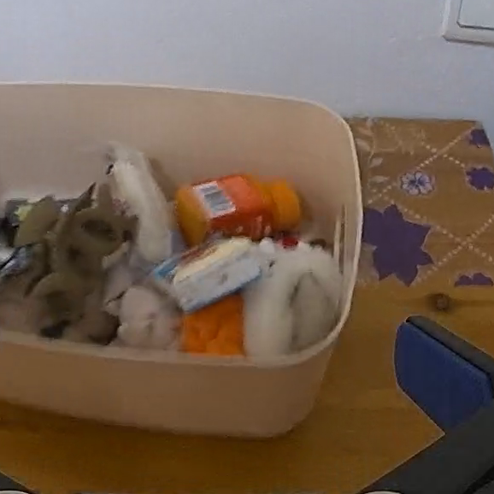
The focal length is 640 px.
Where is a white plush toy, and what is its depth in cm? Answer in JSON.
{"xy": [291, 308], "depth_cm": 32.8}
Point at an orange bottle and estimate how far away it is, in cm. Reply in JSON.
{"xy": [235, 204], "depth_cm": 39.8}
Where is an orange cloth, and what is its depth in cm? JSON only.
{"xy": [211, 327], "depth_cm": 33.1}
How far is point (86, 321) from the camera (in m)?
0.364
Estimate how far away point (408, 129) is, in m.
0.563
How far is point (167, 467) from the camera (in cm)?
34.6
